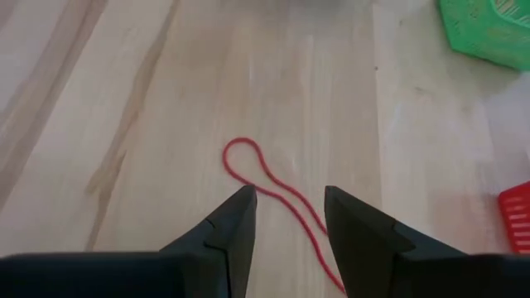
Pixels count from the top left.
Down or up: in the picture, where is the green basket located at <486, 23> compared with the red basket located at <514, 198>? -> up
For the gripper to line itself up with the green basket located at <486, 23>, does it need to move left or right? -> right
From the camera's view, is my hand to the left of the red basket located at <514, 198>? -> yes
